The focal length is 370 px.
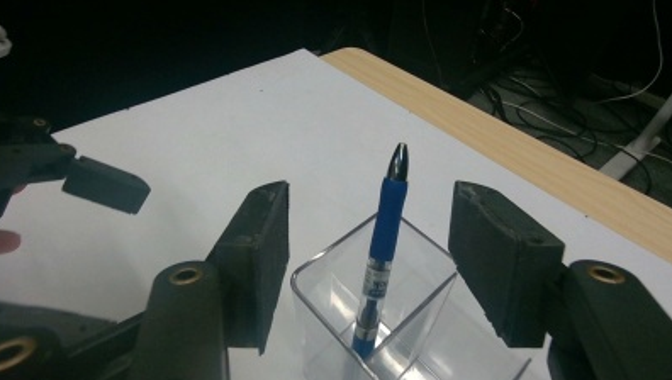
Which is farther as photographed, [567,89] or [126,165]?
[567,89]

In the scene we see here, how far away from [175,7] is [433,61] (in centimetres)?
128.9

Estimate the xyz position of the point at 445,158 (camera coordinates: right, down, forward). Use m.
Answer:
(0.108, -0.031, 0.364)

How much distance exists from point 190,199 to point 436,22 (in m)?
1.43

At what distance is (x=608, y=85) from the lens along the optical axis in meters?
1.67

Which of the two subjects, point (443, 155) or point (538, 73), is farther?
point (538, 73)

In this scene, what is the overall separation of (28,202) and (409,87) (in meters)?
0.41

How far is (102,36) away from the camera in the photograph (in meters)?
0.43

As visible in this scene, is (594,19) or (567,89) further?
(567,89)

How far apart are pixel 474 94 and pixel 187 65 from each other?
1.43 m

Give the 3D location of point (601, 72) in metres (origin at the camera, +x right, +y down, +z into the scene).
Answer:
(1.213, -0.538, 1.665)

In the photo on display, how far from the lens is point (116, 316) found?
0.24 m

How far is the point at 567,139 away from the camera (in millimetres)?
1435

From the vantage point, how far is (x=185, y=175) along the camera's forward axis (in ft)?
1.12

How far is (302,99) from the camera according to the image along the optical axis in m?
0.44

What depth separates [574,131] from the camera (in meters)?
1.47

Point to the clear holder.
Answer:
(420, 316)

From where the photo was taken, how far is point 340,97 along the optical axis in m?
0.44

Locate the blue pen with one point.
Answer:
[384,255]
